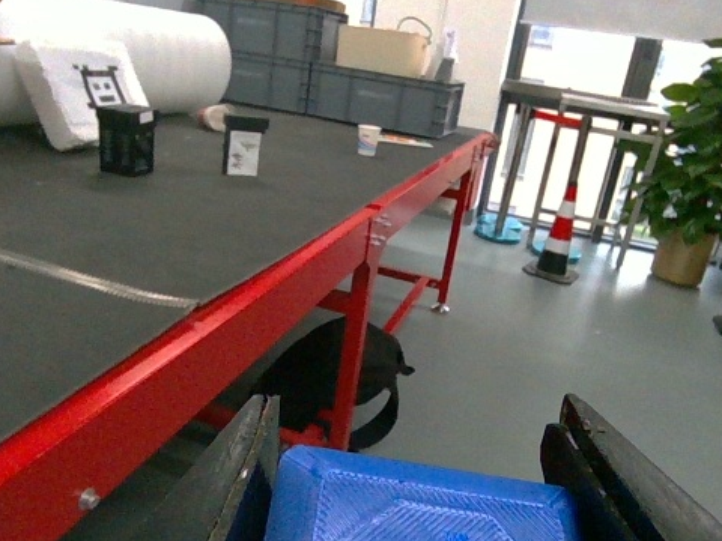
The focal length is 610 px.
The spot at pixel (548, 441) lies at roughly 0.10 meters from the camera.
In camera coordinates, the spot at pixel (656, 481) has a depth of 0.07 meters.
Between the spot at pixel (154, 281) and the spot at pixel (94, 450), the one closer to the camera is the spot at pixel (94, 450).
